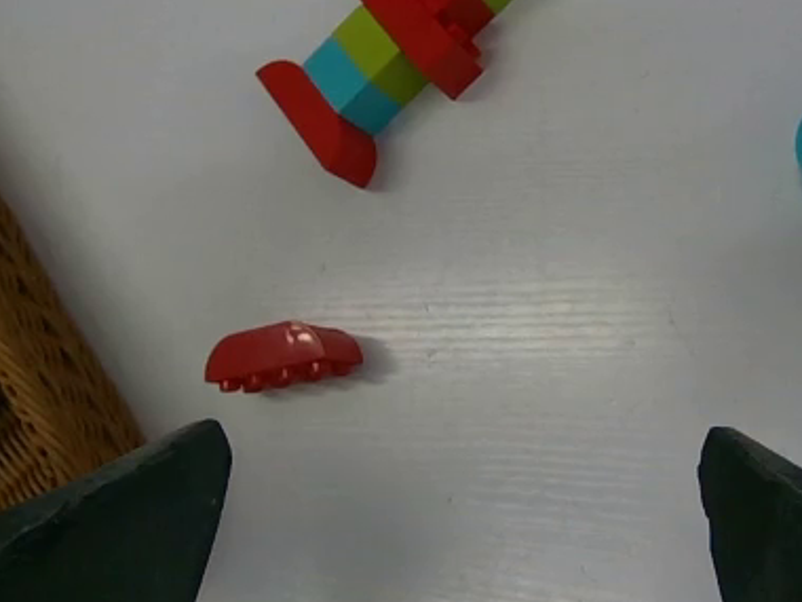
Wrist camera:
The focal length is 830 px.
How far the fingers are from the lime-green brick @ (372, 49)? Use cm. Just the number. 24.6
